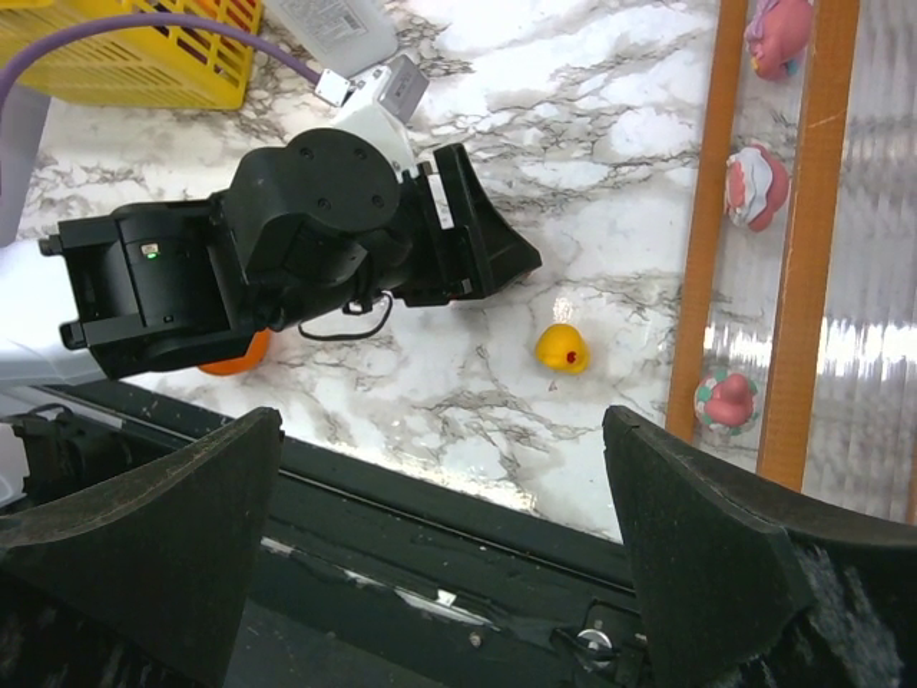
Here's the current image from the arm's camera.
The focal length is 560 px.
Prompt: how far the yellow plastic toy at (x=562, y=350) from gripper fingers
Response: 28.3 cm

